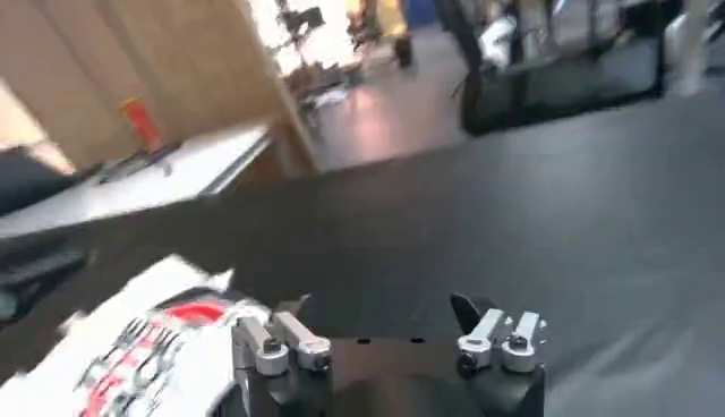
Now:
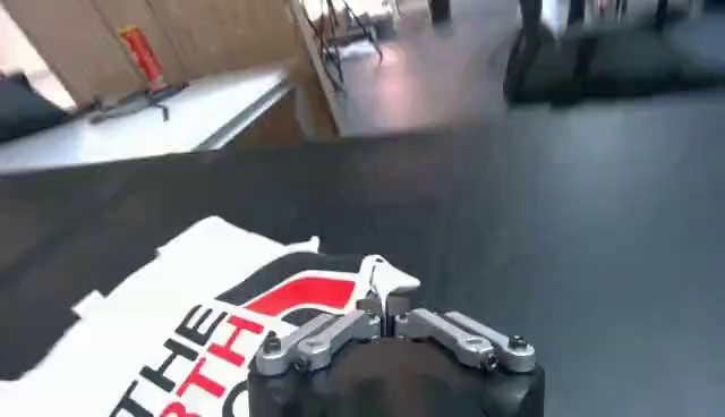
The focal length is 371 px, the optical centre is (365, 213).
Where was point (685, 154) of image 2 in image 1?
[486, 222]
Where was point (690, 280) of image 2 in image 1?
[464, 289]
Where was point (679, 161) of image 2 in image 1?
[482, 226]
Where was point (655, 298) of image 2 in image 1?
[445, 299]
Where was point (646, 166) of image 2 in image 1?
[465, 228]
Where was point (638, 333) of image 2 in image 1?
[432, 317]
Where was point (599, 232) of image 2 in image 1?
[430, 267]
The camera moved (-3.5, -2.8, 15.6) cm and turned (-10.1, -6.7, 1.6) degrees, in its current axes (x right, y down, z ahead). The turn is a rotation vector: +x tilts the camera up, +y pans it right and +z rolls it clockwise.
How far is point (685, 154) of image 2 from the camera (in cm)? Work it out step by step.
Match in image 1: (486, 222)
Lens distortion: small
Corrected for the turn = (486, 222) rotated by (10.1, 6.7, -1.6) degrees = (537, 151)
Parallax in x = 537 - 685 = -148 px
Pixels from centre = 537 - 365 = 172 px
Depth = (focal length · move right - pixels from centre · move ahead) / parallax = (371 · (-3.5) - 172 · 15.6) / (-148) = (-1298.5 - 2683.2) / (-148) = -3981.7 / (-148) = 26.9 cm
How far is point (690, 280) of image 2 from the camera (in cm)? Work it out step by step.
Match in image 1: (464, 289)
Lens distortion: small
Corrected for the turn = (464, 289) rotated by (10.1, 6.7, -1.6) degrees = (511, 221)
Parallax in x = 511 - 690 = -179 px
Pixels from centre = 511 - 365 = 146 px
Depth = (focal length · move right - pixels from centre · move ahead) / parallax = (371 · (-3.5) - 146 · 15.6) / (-179) = (-1298.5 - 2277.6) / (-179) = -3576.1 / (-179) = 20.0 cm
